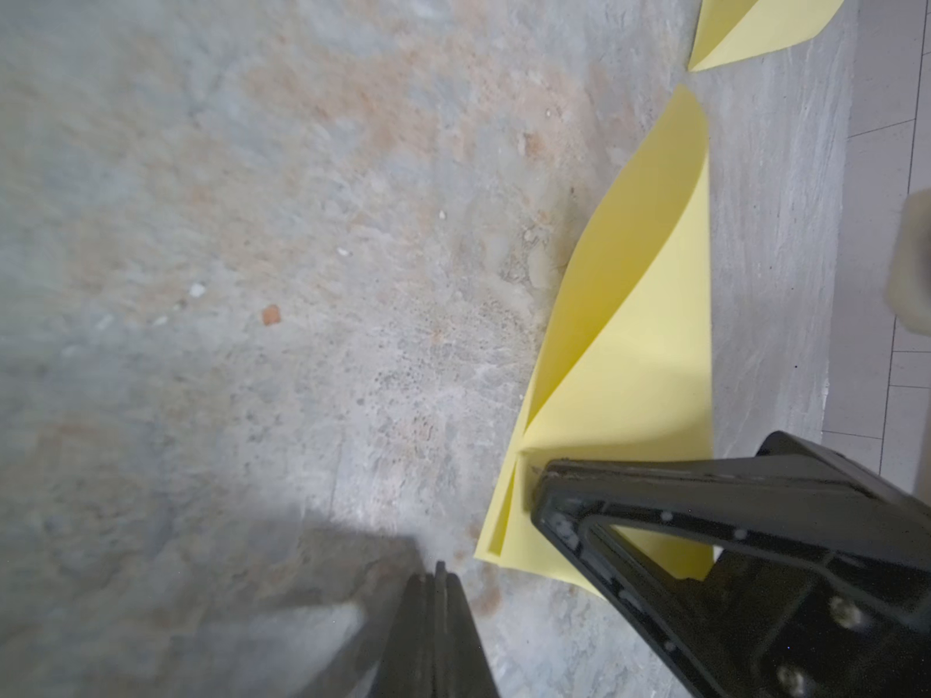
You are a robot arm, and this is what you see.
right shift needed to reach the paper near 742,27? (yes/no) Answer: yes
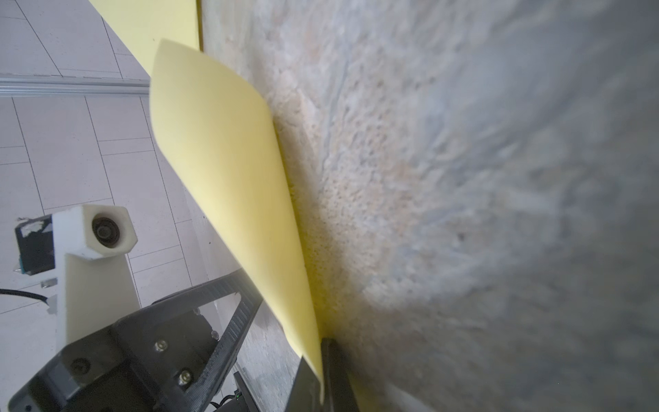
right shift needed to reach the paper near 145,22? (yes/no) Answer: no
